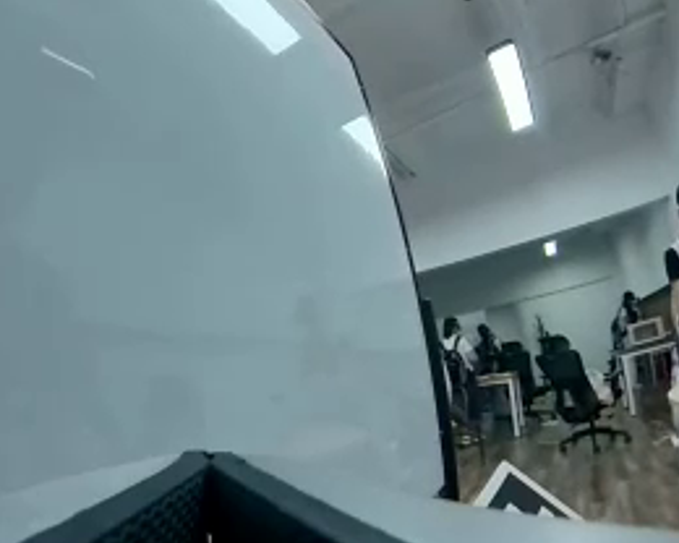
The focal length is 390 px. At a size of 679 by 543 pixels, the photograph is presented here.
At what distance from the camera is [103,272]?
0.182m

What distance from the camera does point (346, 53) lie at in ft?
2.680

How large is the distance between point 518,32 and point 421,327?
3.181 m

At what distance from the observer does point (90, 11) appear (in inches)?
8.15

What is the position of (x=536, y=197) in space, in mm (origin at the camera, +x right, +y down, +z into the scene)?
(2152, -767, 4329)

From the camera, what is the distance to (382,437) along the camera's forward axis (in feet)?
1.489

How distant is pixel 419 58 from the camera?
3185 millimetres

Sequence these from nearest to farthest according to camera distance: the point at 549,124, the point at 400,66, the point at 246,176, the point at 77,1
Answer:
the point at 77,1, the point at 246,176, the point at 400,66, the point at 549,124

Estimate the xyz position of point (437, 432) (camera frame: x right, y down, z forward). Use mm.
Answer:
(168, 258, 650)

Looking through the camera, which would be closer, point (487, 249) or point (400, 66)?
point (400, 66)

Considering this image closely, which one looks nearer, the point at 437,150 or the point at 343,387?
the point at 343,387

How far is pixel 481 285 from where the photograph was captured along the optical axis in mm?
5522

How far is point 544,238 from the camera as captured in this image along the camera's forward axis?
14.335 ft

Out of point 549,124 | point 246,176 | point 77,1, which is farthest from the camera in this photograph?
point 549,124

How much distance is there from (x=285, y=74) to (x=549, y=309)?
5539 mm

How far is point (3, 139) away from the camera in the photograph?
140 millimetres

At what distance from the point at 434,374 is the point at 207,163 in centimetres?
52.9

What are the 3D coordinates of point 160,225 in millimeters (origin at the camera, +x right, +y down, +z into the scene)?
(-110, -29, 228)

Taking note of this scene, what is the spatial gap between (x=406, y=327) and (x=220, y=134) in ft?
1.362

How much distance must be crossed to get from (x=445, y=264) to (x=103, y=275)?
488.2 centimetres

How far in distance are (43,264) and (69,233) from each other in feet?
0.079

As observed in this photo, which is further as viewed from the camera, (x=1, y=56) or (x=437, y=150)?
(x=437, y=150)

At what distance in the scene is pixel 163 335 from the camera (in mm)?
211
